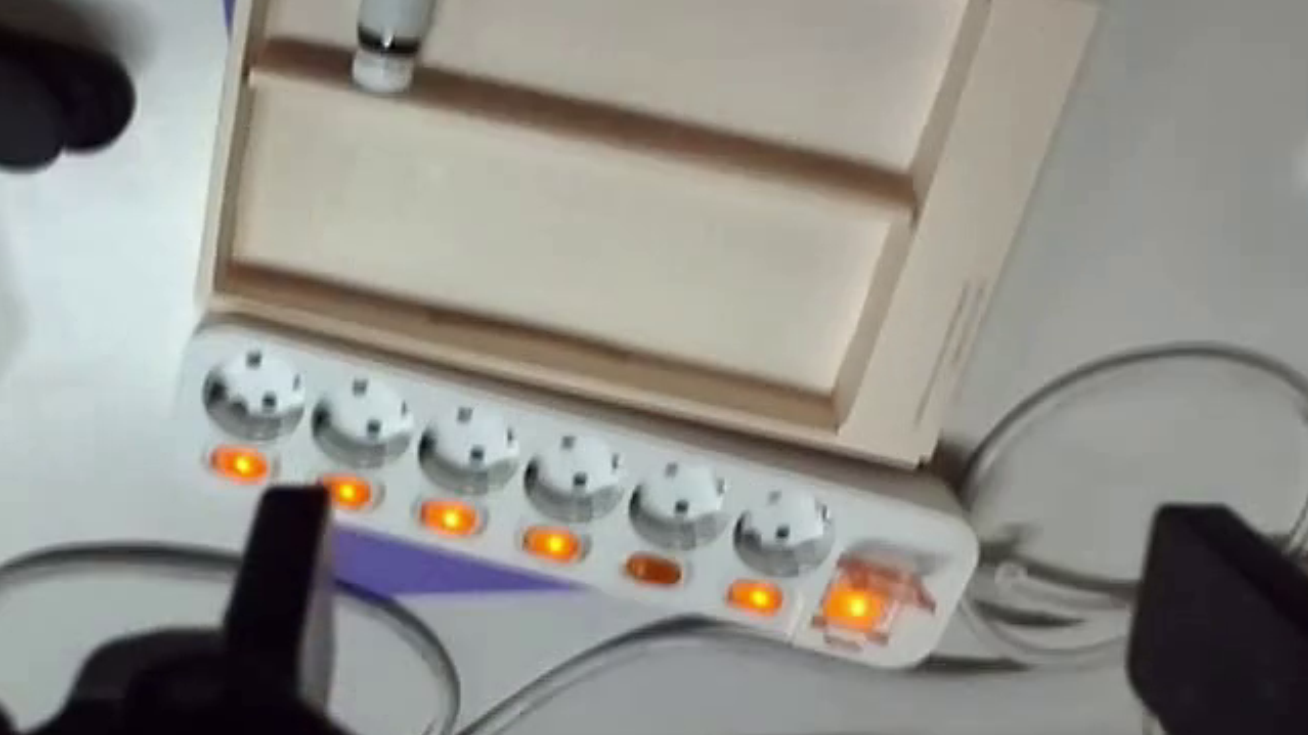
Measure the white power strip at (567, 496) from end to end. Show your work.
Physical size ≈ 31.2 cm
Endpoints: (176, 409), (965, 585)
Apparent size = √((965 - 176)² + (585 - 409)²) = 808 px
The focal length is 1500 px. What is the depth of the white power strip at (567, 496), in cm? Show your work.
Distance = focal length × physical size / apparent size = 1500 × 31.2 / 808 = 57.9 cm
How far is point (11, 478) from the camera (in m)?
0.633
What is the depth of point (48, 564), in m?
0.648
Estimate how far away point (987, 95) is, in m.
0.528
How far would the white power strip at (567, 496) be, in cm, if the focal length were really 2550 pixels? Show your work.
Distance = focal length × physical size / apparent size = 2550 × 31.2 / 808 = 98.5 cm
